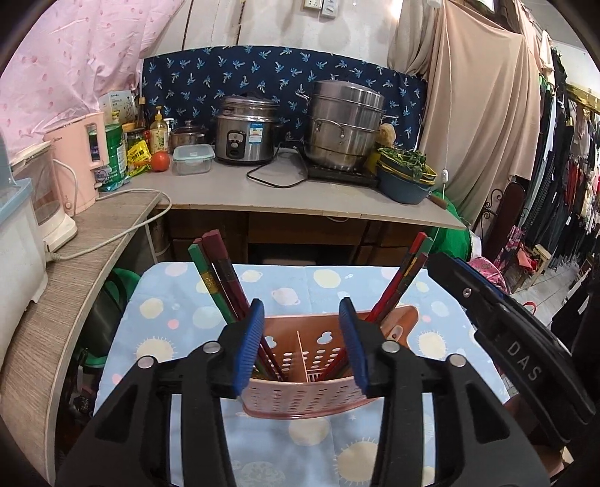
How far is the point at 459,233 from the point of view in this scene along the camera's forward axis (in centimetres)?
88.9

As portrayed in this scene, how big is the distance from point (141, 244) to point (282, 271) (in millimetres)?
448

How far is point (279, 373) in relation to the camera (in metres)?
0.226

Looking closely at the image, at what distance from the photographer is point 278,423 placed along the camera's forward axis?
8.63 inches

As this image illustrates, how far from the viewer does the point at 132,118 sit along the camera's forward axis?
2.465ft

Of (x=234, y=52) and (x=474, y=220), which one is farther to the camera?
(x=474, y=220)

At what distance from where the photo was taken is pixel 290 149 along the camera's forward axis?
111.6 cm

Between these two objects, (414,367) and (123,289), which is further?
(123,289)

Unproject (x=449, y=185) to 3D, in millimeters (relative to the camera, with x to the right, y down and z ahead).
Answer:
(912, -349, 1168)

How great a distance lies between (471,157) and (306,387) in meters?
1.411

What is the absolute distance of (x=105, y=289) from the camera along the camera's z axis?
0.420 meters

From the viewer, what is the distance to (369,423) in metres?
0.223

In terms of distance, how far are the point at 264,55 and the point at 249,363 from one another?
44.50 inches

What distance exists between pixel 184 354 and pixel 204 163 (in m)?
0.630

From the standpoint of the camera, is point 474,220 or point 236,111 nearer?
point 236,111

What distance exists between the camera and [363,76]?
0.876 meters

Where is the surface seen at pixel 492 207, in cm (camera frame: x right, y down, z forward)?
(118.1, -22.0, 104.6)

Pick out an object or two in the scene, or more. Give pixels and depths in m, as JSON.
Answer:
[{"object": "pink holder", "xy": [300, 390], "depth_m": 0.157}, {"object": "patterned tablecloth", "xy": [180, 310], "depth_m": 0.335}]
